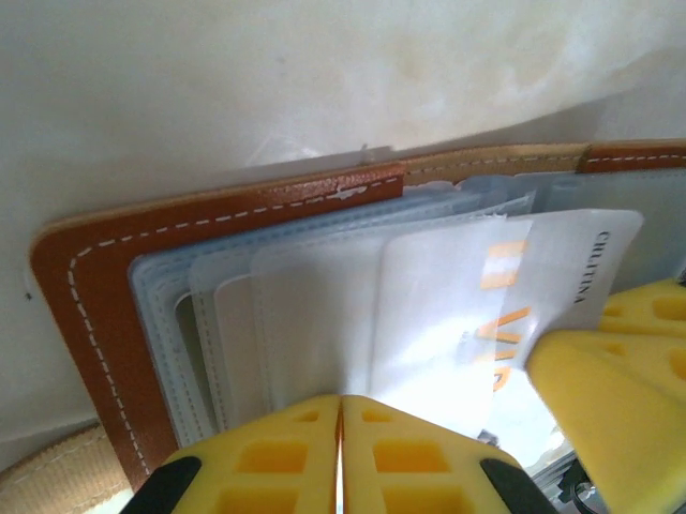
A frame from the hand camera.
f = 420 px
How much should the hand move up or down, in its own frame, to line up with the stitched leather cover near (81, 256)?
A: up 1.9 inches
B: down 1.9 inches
A
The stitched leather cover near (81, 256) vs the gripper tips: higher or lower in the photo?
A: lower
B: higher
B
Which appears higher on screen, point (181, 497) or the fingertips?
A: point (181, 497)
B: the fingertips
B
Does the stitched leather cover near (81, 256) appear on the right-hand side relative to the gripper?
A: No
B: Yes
A
